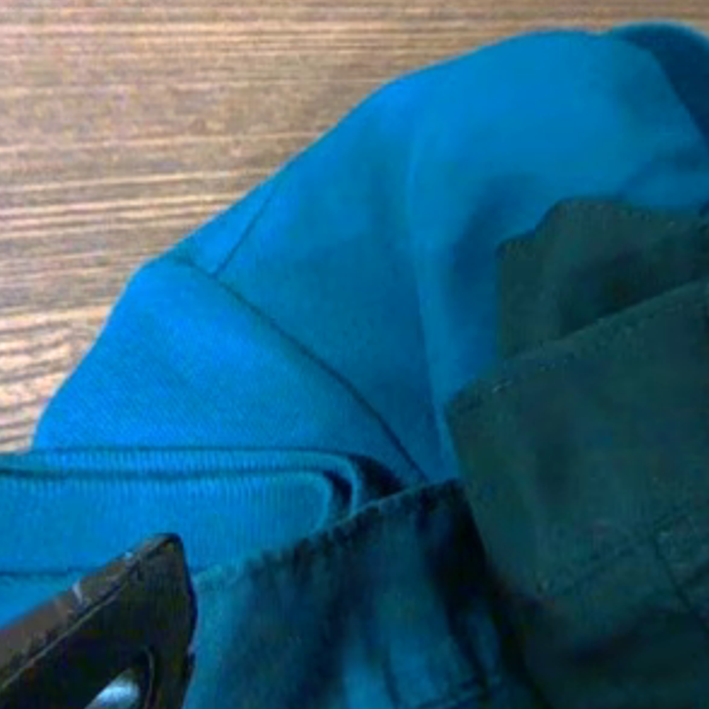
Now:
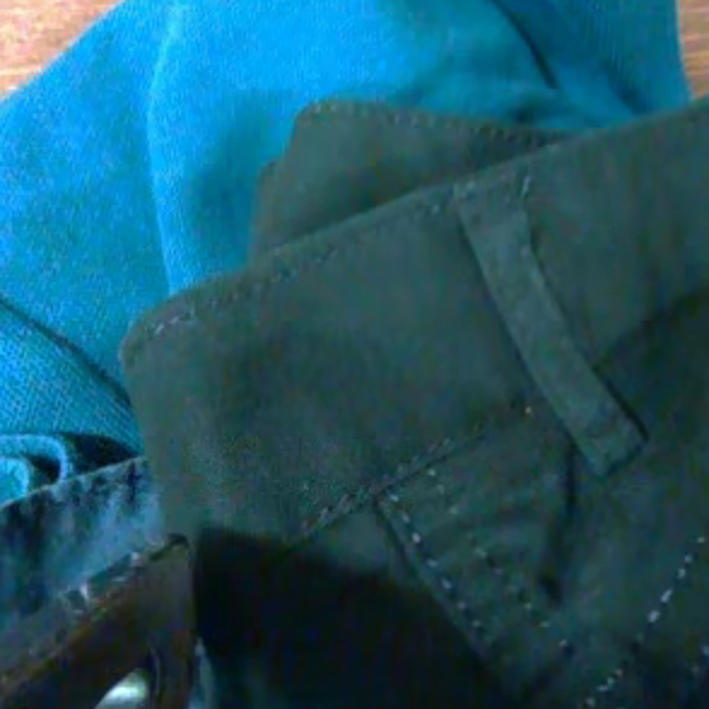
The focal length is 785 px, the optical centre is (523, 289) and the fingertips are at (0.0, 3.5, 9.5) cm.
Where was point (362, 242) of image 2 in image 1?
[638, 328]
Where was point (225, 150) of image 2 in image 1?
[471, 220]
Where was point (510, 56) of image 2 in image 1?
[698, 152]
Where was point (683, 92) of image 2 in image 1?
out of view
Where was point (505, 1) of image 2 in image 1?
[692, 101]
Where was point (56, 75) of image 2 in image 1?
[330, 149]
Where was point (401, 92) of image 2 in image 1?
[620, 183]
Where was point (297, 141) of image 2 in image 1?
[545, 224]
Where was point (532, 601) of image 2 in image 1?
out of view
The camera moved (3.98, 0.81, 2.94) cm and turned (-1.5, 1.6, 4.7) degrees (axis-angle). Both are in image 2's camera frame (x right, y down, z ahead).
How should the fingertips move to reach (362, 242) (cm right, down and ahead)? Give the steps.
In image 1: (638, 328)
Lens distortion: small
With the camera's turn undone = (638, 328) rotated by (1.5, -1.6, -4.7) degrees = (618, 299)
Shift in x = 618 - 362 = 256 px
Pixels from centre = 618 - 523 = 95 px
Depth = (focal length * move right - pixels from centre * move ahead) / shift = (785 * 3.98 - 95 * 2.94) / 256 = (3124.3 - 279.3) / 256 = 2845 / 256 = 11.1 cm
Right of the camera = (x - centre x) * depth / focal length = (362 - 523) * 11.1 / 785 = -2.3 cm
Down from the camera = (y - centre y) * depth / focal length = (242 - 289) * 11.1 / 785 = -0.7 cm
Offset = (right, down, depth) - fingertips = (-2.3, -0.7, 11.1) - (0.0, 3.5, 9.5) = (-2.3, -4.2, 1.6) cm
Between the fingers? no
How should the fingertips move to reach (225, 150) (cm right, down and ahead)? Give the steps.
In image 1: (471, 220)
Lens distortion: small
With the camera's turn undone = (471, 220) rotated by (1.5, -1.6, -4.7) degrees = (442, 204)
Shift in x = 442 - 225 = 217 px
Pixels from centre = 442 - 523 = -81 px
Depth = (focal length * move right - pixels from centre * move ahead) / shift = (785 * 3.98 - (-81) * 2.94) / 217 = (3124.3 - (-238.14)) / 217 = 3362.44 / 217 = 15.5 cm
Right of the camera = (x - centre x) * depth / focal length = (225 - 523) * 15.5 / 785 = -5.9 cm
Down from the camera = (y - centre y) * depth / focal length = (150 - 289) * 15.5 / 785 = -2.7 cm
Offset = (right, down, depth) - fingertips = (-5.9, -2.7, 15.5) - (0.0, 3.5, 9.5) = (-5.9, -6.2, 6.0) cm
Between the fingers? no
